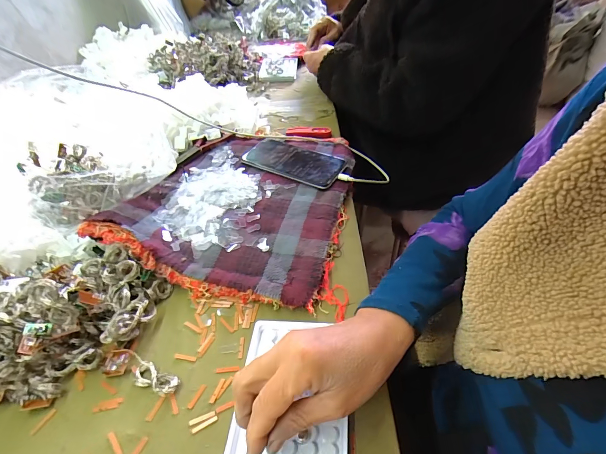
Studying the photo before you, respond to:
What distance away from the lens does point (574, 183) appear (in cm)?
18.8

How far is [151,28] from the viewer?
41.91 inches

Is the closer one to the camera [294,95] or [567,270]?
[567,270]

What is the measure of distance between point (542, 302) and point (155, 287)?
1.214 ft

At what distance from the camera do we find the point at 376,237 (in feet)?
4.55

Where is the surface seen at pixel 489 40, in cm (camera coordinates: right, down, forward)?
(31.6, -31.5, 53.2)

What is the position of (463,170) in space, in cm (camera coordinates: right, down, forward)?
(37.1, -12.9, 72.5)

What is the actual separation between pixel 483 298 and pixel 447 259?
0.246ft

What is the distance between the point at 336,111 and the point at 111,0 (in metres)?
0.91

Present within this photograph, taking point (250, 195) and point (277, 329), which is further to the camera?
point (250, 195)

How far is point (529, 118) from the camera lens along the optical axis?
0.66m

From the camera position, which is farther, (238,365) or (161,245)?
(161,245)

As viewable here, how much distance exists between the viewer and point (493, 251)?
234mm

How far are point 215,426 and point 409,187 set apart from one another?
0.63 meters

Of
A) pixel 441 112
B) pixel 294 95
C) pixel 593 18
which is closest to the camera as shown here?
pixel 441 112

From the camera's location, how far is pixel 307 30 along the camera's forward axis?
116.1cm

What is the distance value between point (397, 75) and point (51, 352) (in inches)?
24.84

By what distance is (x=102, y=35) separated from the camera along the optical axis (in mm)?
986

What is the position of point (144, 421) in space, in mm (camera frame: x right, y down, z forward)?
(-136, 168, 284)

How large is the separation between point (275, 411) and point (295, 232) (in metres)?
0.23

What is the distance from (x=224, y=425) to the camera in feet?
0.90

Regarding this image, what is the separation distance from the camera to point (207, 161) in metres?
0.55

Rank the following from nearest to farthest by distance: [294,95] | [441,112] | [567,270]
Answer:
[567,270] → [441,112] → [294,95]
